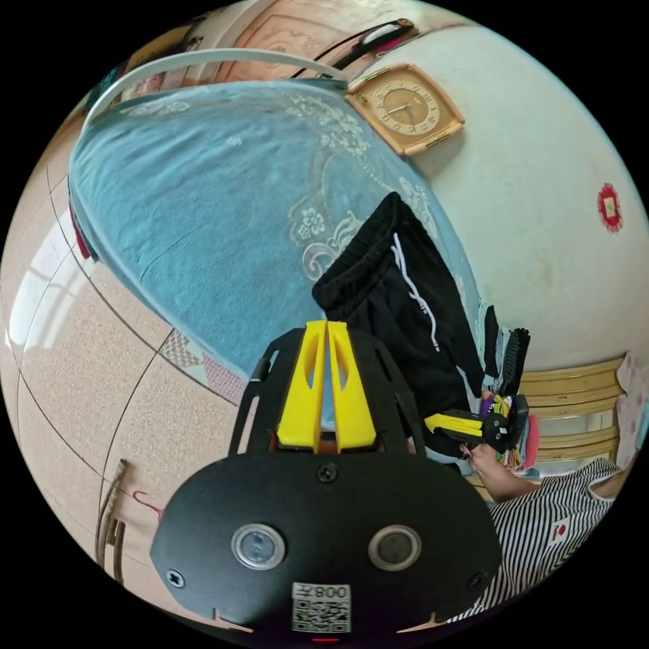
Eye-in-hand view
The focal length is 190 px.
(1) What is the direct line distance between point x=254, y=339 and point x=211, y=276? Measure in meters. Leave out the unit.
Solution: 0.086
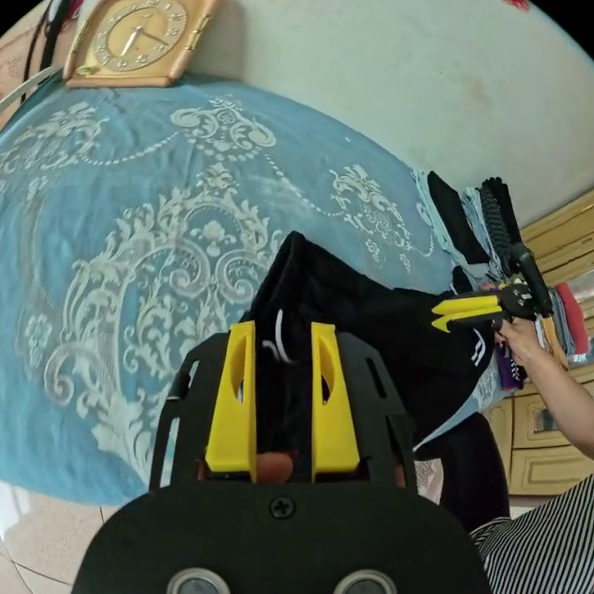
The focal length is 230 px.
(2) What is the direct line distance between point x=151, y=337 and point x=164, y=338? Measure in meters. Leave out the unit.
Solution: 0.018
